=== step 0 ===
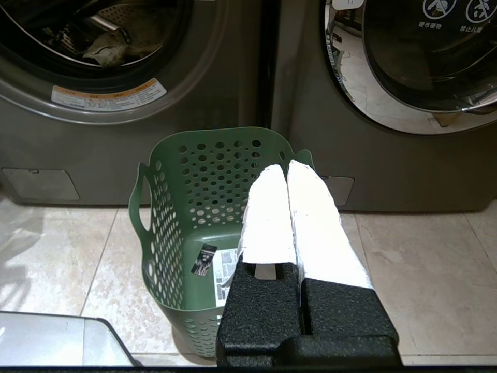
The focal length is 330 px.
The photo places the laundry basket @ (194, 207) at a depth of 82.3cm.
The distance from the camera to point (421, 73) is 63.7cm.
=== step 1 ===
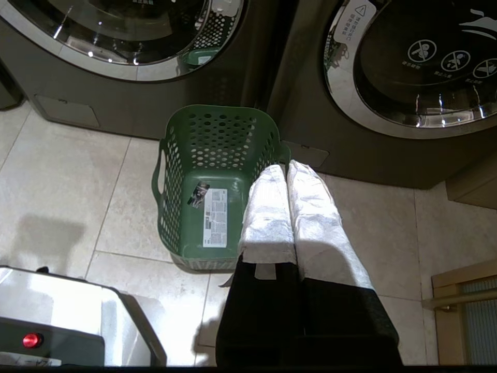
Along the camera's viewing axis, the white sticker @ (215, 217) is 105.3cm out.
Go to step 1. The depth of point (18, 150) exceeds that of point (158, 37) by 30.8cm.
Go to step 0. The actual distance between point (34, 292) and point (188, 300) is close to 35.6cm.
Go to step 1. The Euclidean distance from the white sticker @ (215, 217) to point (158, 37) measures 53.7cm.
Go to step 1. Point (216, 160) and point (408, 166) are 60.9cm apart.
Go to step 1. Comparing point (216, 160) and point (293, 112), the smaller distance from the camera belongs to point (293, 112).
